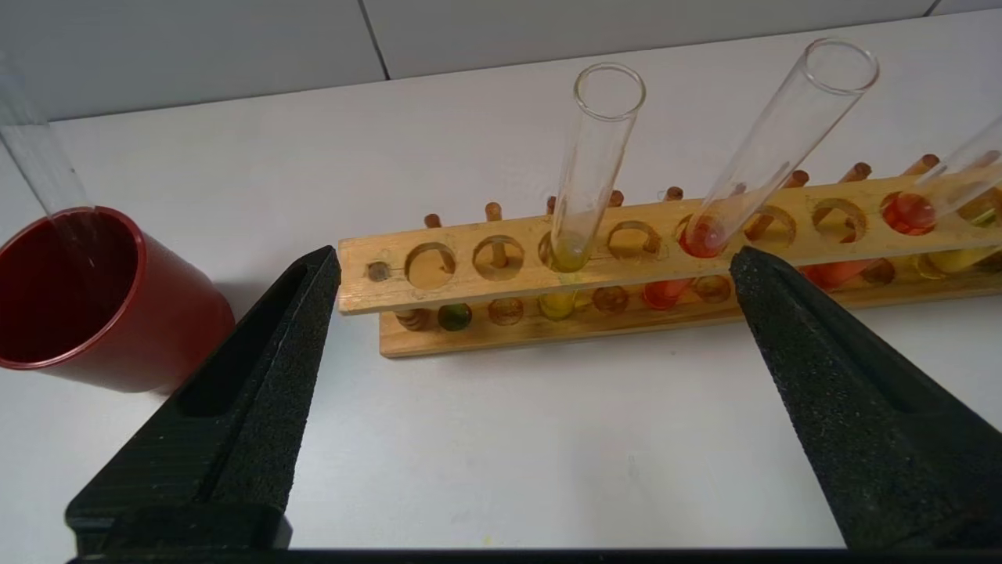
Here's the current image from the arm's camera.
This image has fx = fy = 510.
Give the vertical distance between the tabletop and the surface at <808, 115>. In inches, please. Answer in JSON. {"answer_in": 7.0}
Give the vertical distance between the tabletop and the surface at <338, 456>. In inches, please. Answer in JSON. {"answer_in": 0.0}
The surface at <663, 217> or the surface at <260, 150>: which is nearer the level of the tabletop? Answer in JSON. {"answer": "surface at <260, 150>"}
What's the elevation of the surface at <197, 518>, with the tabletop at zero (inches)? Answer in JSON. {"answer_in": 8.8}
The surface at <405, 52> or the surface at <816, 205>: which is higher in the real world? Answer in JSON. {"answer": "surface at <816, 205>"}
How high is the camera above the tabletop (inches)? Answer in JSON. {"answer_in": 11.4}
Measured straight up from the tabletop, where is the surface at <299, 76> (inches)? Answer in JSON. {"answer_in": 0.6}
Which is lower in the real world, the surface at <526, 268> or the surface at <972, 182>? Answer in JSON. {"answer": "surface at <526, 268>"}
